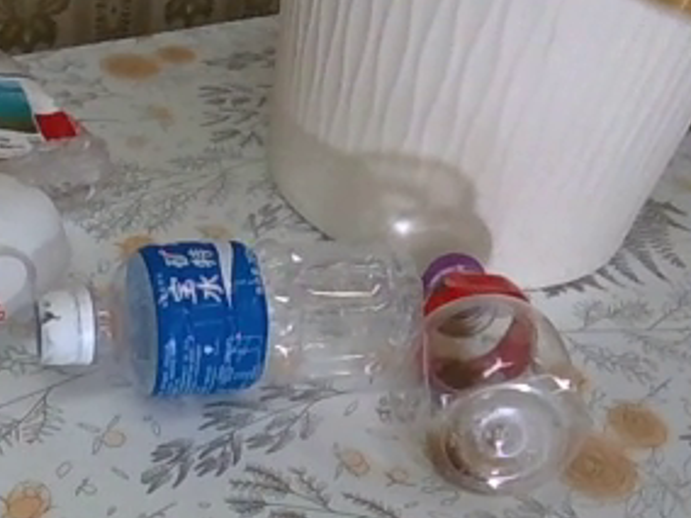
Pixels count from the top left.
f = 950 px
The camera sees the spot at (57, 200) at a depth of 19 inches.
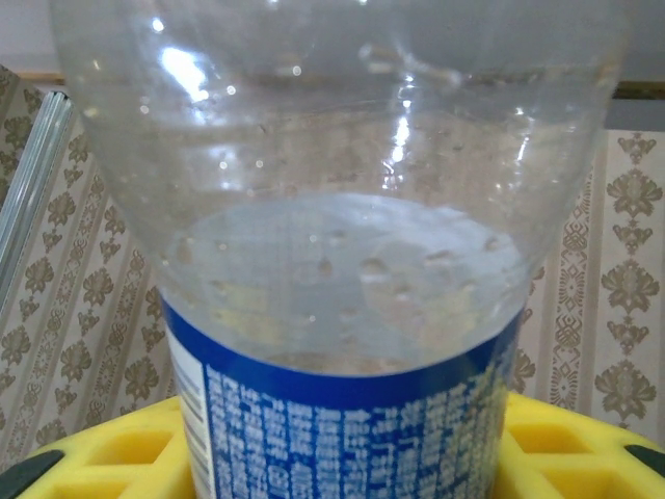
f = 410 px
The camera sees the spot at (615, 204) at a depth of 23 inches.
